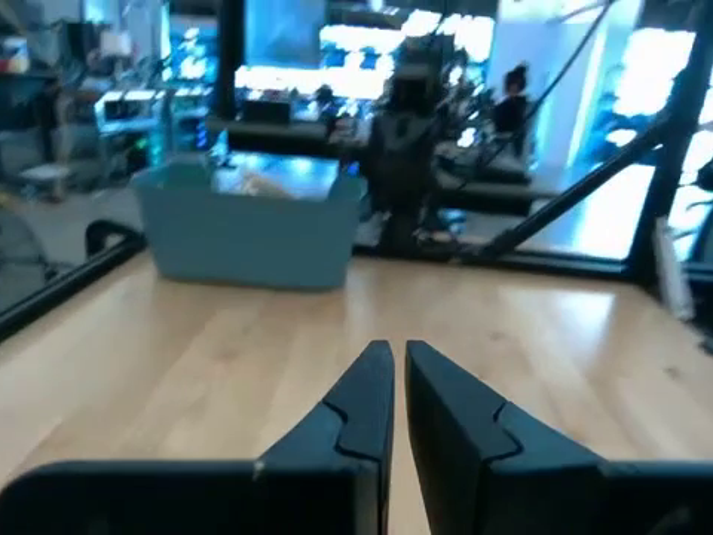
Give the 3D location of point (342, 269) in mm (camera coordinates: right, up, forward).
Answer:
(-18, -3, 600)

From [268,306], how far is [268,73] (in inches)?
29.84

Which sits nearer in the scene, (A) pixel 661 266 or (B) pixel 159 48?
(A) pixel 661 266

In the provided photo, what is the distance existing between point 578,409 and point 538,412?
0.039 metres

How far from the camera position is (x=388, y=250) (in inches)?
29.01

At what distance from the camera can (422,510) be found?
0.966ft

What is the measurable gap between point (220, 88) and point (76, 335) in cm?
75.4

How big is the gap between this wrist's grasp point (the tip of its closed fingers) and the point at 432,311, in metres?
0.474

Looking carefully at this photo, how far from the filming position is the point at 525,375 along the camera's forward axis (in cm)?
45.6

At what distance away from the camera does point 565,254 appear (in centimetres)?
77.6

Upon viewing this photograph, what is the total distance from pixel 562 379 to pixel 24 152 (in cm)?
514.7

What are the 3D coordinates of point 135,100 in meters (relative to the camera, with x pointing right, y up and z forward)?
(-2.131, 1.615, 4.620)

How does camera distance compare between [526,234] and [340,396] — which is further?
[526,234]

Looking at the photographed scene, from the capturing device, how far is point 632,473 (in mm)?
35

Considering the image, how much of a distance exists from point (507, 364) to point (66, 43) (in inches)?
200.97

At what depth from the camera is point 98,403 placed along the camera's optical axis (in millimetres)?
362

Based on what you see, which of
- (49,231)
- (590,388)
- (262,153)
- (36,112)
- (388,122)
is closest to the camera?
(590,388)

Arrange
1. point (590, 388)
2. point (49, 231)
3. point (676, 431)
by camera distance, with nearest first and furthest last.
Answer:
point (676, 431) < point (590, 388) < point (49, 231)

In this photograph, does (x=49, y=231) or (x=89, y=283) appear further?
(x=49, y=231)

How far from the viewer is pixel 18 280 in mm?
2050

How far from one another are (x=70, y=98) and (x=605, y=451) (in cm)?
514.5

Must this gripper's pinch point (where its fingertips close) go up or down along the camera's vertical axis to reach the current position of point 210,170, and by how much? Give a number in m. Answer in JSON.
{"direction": "up", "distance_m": 0.166}

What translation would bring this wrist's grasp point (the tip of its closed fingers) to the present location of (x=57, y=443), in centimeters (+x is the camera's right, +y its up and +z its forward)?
(-21.1, -9.9, 20.9)

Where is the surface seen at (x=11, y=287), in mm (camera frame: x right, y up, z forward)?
(-1482, -86, 2033)

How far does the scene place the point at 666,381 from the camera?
467 millimetres

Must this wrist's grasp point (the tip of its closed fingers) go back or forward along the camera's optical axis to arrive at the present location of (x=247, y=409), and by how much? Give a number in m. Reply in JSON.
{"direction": "forward", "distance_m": 0.263}

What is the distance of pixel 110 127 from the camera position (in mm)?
4573
